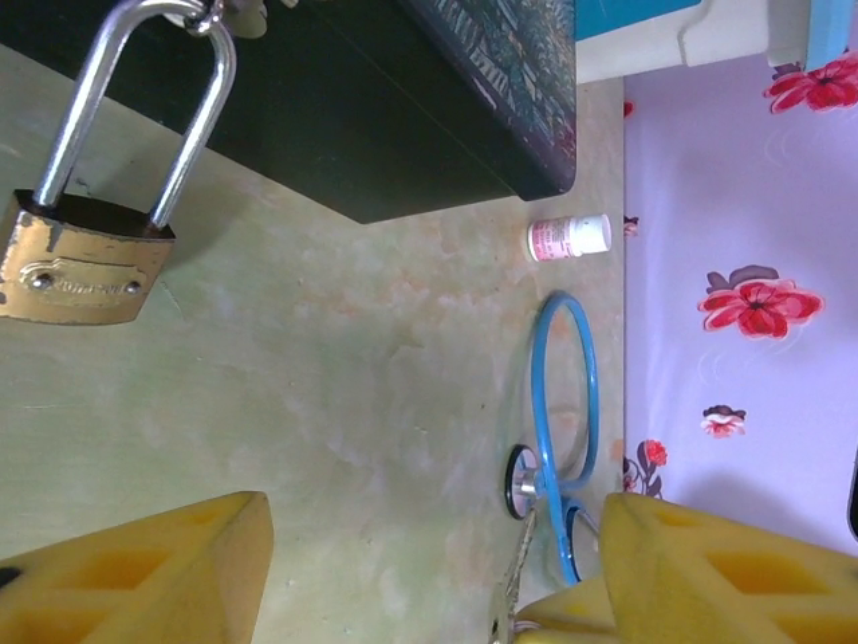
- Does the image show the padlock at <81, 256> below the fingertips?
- No.
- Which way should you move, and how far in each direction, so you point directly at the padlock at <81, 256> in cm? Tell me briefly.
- 7.2 cm left and 3.3 cm up, then it's aligned.
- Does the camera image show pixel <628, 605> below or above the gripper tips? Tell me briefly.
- In the camera image, pixel <628, 605> is below the gripper tips.
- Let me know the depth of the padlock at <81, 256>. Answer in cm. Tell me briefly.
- 10.5 cm.
